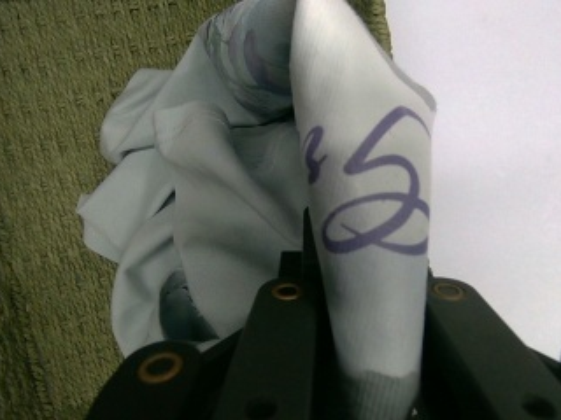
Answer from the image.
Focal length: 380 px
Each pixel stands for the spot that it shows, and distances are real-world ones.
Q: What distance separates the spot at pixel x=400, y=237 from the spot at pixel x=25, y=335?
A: 0.298 m
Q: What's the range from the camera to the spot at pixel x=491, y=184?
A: 0.286 m
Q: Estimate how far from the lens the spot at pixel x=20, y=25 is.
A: 0.262 m
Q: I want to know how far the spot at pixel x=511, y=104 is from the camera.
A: 0.282 m
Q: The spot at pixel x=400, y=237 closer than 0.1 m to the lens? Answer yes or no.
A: yes
